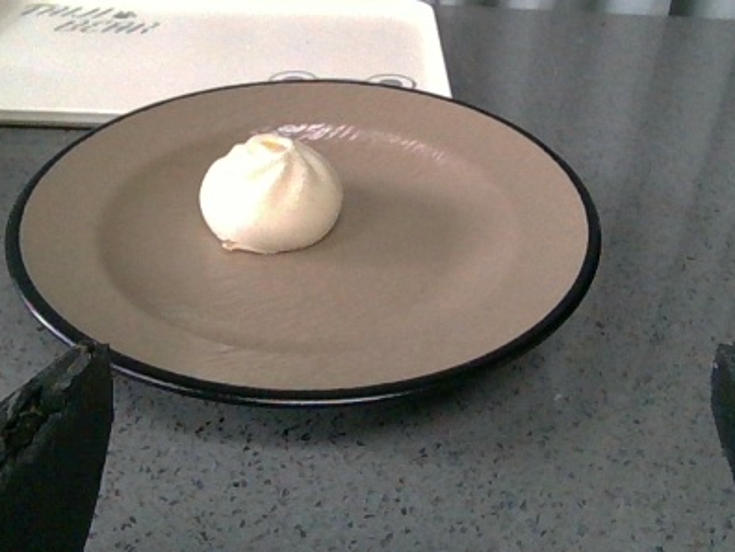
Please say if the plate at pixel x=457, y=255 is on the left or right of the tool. Right, that's it.
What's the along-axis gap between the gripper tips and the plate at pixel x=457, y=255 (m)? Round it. It's 0.17 meters.
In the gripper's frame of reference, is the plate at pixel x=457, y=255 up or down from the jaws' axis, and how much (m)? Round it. The gripper should go 0.10 meters down.
